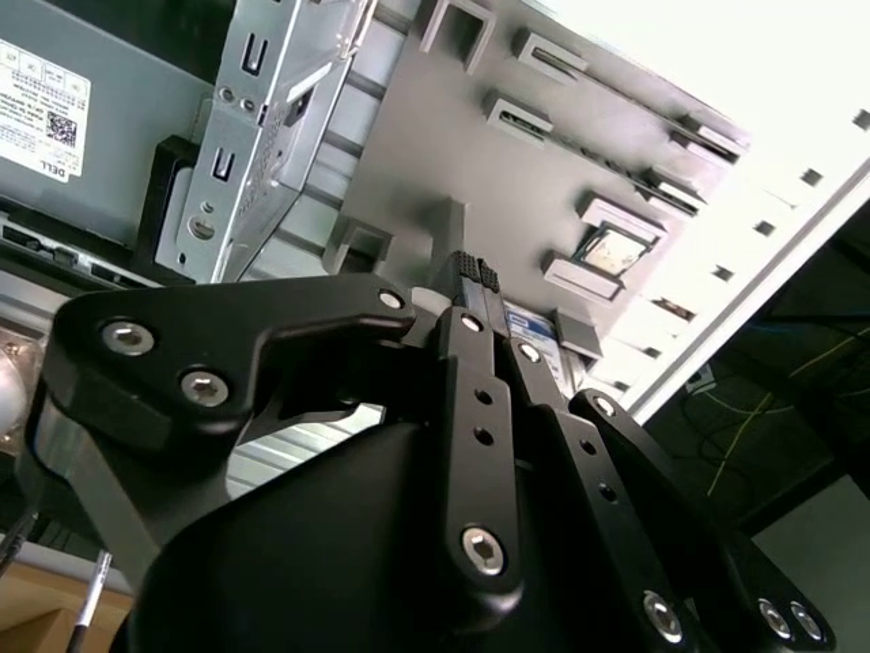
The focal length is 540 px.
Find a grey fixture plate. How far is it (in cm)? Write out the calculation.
Pixel: (432, 148)
Opposite edges: (384, 101), (663, 253)
Apparent size = √((663 − 384)² + (253 − 101)²) = 318 px
Physical size ≈ 21.2 cm
Depth = focal length × physical size ÷ apparent size = 540 × 21.2 ÷ 318 = 36.0 cm
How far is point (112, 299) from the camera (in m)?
0.08
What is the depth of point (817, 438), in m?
1.52
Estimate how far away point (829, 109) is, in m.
0.32
